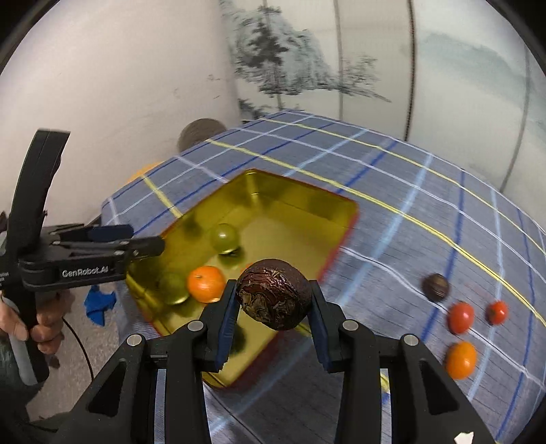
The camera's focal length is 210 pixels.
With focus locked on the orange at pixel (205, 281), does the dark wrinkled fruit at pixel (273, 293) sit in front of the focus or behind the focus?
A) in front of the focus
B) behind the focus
A
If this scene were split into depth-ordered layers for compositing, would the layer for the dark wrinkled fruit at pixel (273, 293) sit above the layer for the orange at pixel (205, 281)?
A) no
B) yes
B
